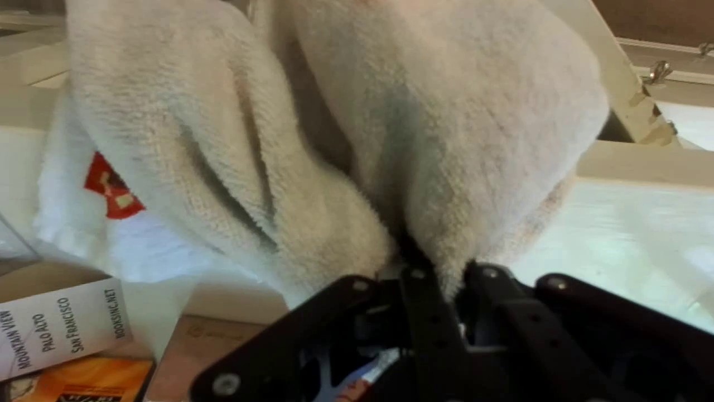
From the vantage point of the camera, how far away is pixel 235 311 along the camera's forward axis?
0.24 m

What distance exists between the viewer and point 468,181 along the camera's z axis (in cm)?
11.8

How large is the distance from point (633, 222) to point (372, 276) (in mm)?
155

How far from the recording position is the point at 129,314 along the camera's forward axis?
0.24 meters

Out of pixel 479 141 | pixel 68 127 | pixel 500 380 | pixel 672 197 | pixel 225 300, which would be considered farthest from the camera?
pixel 225 300

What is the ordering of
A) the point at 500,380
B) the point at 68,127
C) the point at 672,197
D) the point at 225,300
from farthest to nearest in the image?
the point at 225,300 → the point at 672,197 → the point at 68,127 → the point at 500,380

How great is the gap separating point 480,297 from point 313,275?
0.05m

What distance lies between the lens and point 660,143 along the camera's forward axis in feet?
0.98

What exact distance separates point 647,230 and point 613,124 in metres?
0.13

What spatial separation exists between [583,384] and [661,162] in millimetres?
203

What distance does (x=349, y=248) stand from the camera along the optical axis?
0.13 m

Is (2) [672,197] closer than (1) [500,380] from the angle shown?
No

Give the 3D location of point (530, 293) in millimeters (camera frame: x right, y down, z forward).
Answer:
(51, 27, 121)

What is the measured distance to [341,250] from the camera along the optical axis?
133 mm

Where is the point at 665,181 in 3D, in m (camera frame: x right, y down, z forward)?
(0.151, -0.011, 0.202)

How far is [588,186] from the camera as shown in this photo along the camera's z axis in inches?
7.75

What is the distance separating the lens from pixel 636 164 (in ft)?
0.71

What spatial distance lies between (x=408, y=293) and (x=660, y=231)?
17.2cm

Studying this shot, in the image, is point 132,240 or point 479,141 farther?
point 132,240

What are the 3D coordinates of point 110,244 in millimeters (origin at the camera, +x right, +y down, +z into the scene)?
(-120, 19, 197)

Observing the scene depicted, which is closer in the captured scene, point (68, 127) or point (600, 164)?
point (68, 127)

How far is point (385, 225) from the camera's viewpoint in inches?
5.53

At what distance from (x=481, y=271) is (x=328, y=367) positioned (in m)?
0.06
